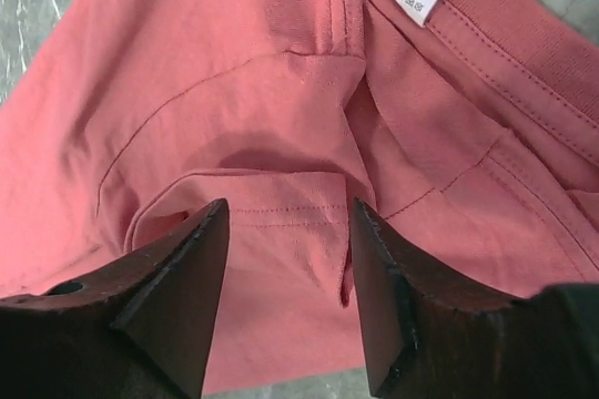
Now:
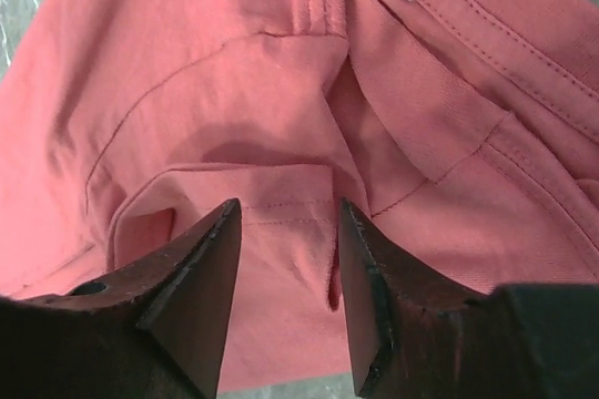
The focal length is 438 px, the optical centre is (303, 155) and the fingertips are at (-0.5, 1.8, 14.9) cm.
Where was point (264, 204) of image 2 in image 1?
[282, 207]
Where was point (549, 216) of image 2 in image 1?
[542, 223]
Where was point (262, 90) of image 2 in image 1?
[283, 103]
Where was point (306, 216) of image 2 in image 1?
[321, 219]
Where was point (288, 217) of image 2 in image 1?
[305, 220]
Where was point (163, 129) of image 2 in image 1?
[181, 135]
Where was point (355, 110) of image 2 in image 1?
[368, 123]
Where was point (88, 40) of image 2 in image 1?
[112, 50]
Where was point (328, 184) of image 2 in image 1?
[342, 190]
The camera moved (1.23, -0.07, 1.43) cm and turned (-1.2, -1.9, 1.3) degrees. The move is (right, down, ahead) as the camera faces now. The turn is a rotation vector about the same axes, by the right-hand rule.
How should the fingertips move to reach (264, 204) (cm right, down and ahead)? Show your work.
In image 1: (282, 207)
Lens distortion: small
With the camera's turn undone = (282, 207) rotated by (1.2, 1.9, -1.3) degrees = (298, 198)
Disparity in x = 298 − 264 = 34 px
Pixels from centre = 298 − 303 = -5 px
Depth = (focal length × move right − pixels from centre × move ahead) ÷ disparity = (438 × 1.23 − (-5) × 1.43) ÷ 34 = (538.74 − (-7.15)) ÷ 34 = 545.89 ÷ 34 = 16.1 cm
Right of the camera = (x − centre x) × depth ÷ focal length = (264 − 303) × 16.1 ÷ 438 = -1.4 cm
Down from the camera = (y − centre y) × depth ÷ focal length = (204 − 155) × 16.1 ÷ 438 = 1.8 cm
Offset = (right, down, depth) − fingertips = (-1.4, 1.8, 16.1) − (-0.5, 1.8, 14.9) = (-0.9, 0.0, 1.2) cm
Is that point where the fingertips would close? maybe
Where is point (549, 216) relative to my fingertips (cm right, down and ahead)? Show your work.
In image 1: (542, 223)
Lens distortion: small
With the camera's turn undone = (542, 223) rotated by (1.2, 1.9, -1.3) degrees = (562, 209)
Disparity in x = 562 − 549 = 13 px
Pixels from centre = 562 − 303 = 259 px
Depth = (focal length × move right − pixels from centre × move ahead) ÷ disparity = (438 × 1.23 − 259 × 1.43) ÷ 13 = (538.74 − 370.37) ÷ 13 = 168.37 ÷ 13 = 13.0 cm
Right of the camera = (x − centre x) × depth ÷ focal length = (549 − 303) × 13.0 ÷ 438 = 7.3 cm
Down from the camera = (y − centre y) × depth ÷ focal length = (216 − 155) × 13.0 ÷ 438 = 1.8 cm
Offset = (right, down, depth) − fingertips = (7.3, 1.8, 13.0) − (-0.5, 1.8, 14.9) = (7.8, 0.0, -1.9) cm
Is that point where the fingertips would close? no
